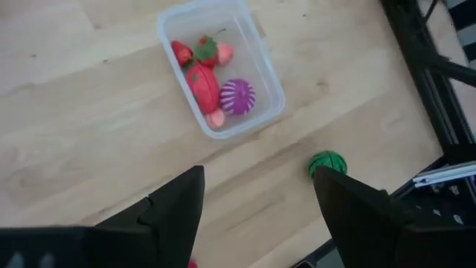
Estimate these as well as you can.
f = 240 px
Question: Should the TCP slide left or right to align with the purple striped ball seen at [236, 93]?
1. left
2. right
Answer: 1

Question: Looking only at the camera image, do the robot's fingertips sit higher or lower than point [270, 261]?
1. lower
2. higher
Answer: 2

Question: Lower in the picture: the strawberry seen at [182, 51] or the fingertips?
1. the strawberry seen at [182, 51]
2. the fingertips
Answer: 2

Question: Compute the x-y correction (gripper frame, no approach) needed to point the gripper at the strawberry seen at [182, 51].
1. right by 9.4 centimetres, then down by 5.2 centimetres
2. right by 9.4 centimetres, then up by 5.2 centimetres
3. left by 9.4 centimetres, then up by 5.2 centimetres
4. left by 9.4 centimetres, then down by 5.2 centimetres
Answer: 3

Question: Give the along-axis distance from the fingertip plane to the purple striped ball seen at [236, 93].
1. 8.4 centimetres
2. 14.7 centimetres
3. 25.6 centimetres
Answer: 3

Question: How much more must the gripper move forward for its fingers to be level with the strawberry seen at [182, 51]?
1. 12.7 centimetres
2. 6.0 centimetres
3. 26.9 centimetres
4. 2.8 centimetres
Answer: 3

